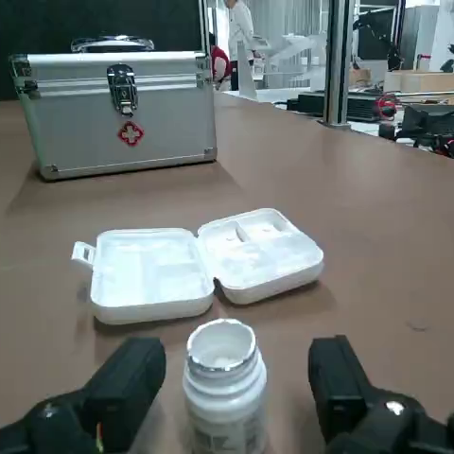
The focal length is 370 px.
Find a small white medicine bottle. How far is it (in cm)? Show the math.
Pixel: (225, 384)
Edges: (183, 386), (265, 386)
Span in the image = 265 − 183 = 82 px
Real span ≈ 3.0 cm
Distance from the camera = focal length × real span / span in the image = 370 × 3.0 / 82 = 13.5 cm
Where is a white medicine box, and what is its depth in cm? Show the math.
Pixel: (201, 264)
Edges: (92, 282), (320, 249)
Span in the image = √((320 − 92)² + (282 − 249)²) = 230 px
Real span ≈ 15.2 cm
Distance from the camera = focal length × real span / span in the image = 370 × 15.2 / 230 = 24.5 cm
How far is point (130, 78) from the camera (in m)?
0.474
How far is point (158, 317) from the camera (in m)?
0.221
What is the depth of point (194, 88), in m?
0.512
